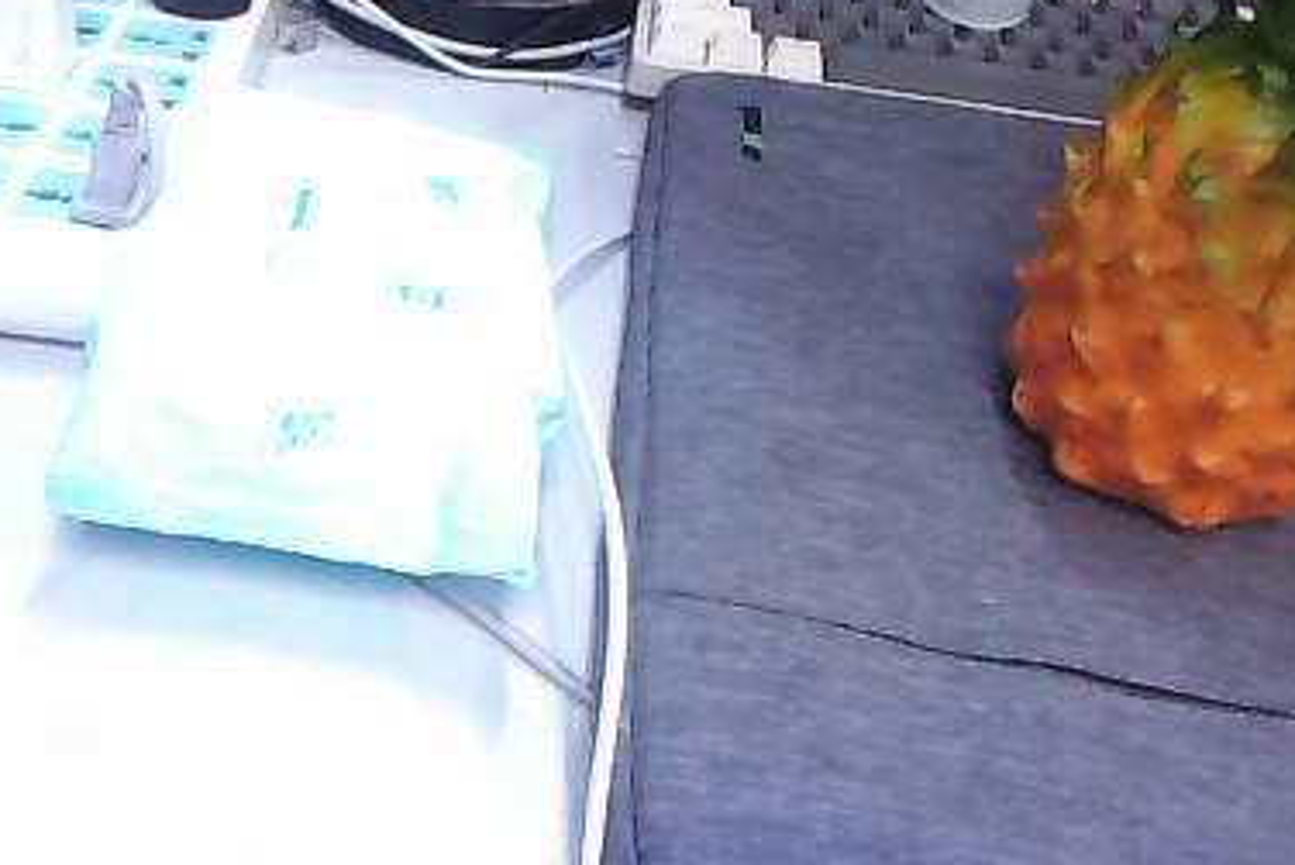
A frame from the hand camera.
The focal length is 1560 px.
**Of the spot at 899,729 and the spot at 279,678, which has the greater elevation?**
the spot at 899,729

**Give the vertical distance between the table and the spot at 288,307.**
51 millimetres

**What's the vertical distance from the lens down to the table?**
263 millimetres

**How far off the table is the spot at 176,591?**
0 millimetres

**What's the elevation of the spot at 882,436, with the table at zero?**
22 millimetres

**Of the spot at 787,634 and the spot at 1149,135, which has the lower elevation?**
the spot at 787,634

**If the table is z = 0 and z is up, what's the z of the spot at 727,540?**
23 millimetres

